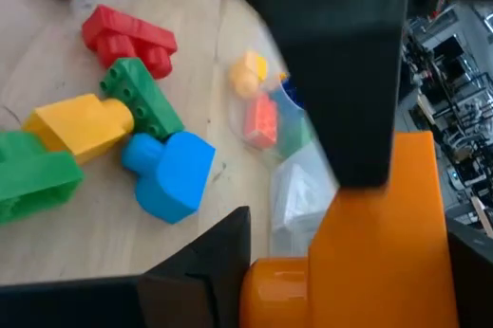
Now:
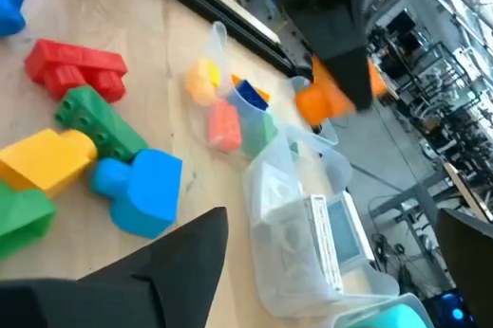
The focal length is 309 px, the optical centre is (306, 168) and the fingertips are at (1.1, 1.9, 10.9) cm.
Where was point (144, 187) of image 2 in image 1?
[174, 169]
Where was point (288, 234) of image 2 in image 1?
[309, 244]
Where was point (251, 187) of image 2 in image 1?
[278, 188]
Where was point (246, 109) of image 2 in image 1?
[286, 107]
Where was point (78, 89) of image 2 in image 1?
[127, 60]
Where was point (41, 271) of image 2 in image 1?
[57, 238]
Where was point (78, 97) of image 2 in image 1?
[125, 67]
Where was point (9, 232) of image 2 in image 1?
[33, 192]
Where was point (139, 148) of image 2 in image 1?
[175, 128]
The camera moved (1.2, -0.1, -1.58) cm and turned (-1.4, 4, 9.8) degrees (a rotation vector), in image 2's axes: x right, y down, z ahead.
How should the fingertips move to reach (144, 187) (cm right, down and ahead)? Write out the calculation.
Match in image 1: (174, 169)
Lens distortion: small
With the camera's turn undone = (174, 169) rotated by (1.4, -4, -9.8) degrees = (149, 186)
Shift in x = 149 - 144 = 5 px, too small to triangulate
Depth by eye ~ 22.6 cm
Right of the camera = (x - centre x) * depth / focal length = (144 - 306) * 22.6 / 309 = -11.8 cm
Down from the camera = (y - centre y) * depth / focal length = (187 - 168) * 22.6 / 309 = 1.4 cm
Offset = (right, down, depth) - fingertips = (-11.8, 1.4, 22.6) - (1.1, 1.9, 10.9) = (-12.9, -0.5, 11.7) cm
Is that point where the fingertips would close? no
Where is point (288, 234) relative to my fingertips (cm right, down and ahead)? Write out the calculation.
Match in image 1: (309, 244)
Lens distortion: small
With the camera's turn undone = (309, 244) rotated by (1.4, -4, -9.8) degrees = (300, 236)
Shift in x = 300 - 288 = 12 px
Pixels from centre = 300 - 306 = -6 px
Depth = (focal length * move right - pixels from centre * move ahead) / shift = (309 * 1.2 - (-6) * (-1.58)) / 12 = (370.8 - 9.48) / 12 = 361.32 / 12 = 30.1 cm
Right of the camera = (x - centre x) * depth / focal length = (288 - 306) * 30.1 / 309 = -1.8 cm
Down from the camera = (y - centre y) * depth / focal length = (234 - 168) * 30.1 / 309 = 6.4 cm
Offset = (right, down, depth) - fingertips = (-1.8, 6.4, 30.1) - (1.1, 1.9, 10.9) = (-2.9, 4.5, 19.2) cm
Is that point where the fingertips would close? no
